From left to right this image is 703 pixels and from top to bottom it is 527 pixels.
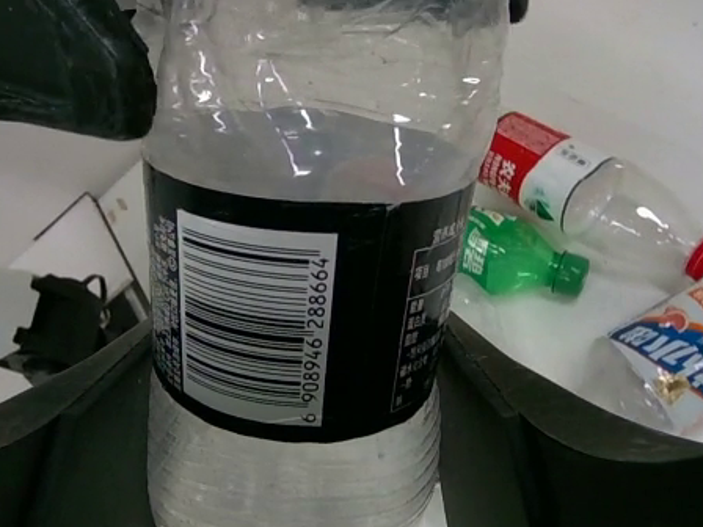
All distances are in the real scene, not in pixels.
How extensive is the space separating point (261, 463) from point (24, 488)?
0.05 meters

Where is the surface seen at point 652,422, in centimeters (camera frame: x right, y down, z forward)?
(16.8, 8.9, 35.5)

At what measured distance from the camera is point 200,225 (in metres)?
0.09

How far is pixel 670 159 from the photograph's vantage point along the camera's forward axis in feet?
1.55

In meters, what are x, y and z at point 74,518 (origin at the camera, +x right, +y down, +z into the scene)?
(-0.037, 0.034, 0.081)

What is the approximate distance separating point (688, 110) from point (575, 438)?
49.4 centimetres

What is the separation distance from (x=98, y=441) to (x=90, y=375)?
15 mm

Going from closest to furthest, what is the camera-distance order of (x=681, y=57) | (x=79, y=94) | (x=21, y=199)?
(x=79, y=94), (x=681, y=57), (x=21, y=199)

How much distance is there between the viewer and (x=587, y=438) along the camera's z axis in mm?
73

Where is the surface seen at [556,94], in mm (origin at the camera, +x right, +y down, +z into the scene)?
(179, -148, 545)

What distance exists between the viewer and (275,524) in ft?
0.37

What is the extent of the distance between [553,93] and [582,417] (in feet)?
1.69

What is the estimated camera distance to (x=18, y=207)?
2.489 feet

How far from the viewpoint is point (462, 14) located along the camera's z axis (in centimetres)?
9.4

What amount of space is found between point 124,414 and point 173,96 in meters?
0.05

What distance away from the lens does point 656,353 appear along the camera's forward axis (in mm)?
352

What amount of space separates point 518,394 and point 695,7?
0.56 meters

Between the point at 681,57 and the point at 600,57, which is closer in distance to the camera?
the point at 681,57

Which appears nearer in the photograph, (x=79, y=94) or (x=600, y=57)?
(x=79, y=94)

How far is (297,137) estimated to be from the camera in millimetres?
86

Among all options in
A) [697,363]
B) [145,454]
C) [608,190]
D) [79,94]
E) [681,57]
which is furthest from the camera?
[681,57]

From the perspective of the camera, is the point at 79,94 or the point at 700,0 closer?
the point at 79,94

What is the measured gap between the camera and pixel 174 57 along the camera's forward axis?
9.0cm
